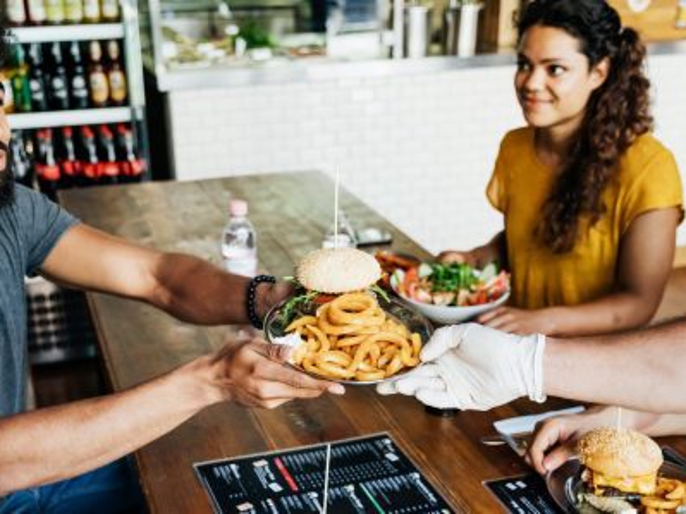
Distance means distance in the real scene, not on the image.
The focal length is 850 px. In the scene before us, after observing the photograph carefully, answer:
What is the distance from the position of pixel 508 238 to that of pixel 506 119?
2218 millimetres

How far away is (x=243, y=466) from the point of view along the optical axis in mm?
1578

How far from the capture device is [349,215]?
3.05 metres

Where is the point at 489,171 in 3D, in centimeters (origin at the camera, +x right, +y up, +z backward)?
(85, 50, -497)

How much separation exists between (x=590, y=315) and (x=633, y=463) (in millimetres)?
914

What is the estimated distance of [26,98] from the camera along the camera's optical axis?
13.1 feet

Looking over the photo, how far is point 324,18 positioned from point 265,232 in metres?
2.34

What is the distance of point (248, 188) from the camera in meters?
3.37

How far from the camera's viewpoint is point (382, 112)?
461 cm

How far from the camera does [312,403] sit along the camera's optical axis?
1.83m

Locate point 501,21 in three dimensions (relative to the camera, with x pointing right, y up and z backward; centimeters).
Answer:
(86, 128, -463)

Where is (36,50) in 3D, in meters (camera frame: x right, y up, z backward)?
(-1.49, 1.00, -4.06)

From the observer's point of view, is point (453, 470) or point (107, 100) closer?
point (453, 470)

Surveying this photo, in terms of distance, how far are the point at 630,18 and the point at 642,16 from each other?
7 cm

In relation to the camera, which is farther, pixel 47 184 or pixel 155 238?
pixel 47 184

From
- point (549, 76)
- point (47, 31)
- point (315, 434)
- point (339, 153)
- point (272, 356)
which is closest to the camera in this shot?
point (272, 356)

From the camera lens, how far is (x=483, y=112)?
4781mm

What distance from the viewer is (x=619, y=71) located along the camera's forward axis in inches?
95.2

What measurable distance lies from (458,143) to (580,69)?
241cm

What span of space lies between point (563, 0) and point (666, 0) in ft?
9.33

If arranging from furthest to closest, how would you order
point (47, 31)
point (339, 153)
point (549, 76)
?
point (339, 153)
point (47, 31)
point (549, 76)

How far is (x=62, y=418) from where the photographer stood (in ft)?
4.76

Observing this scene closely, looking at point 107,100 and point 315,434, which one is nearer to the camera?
point 315,434
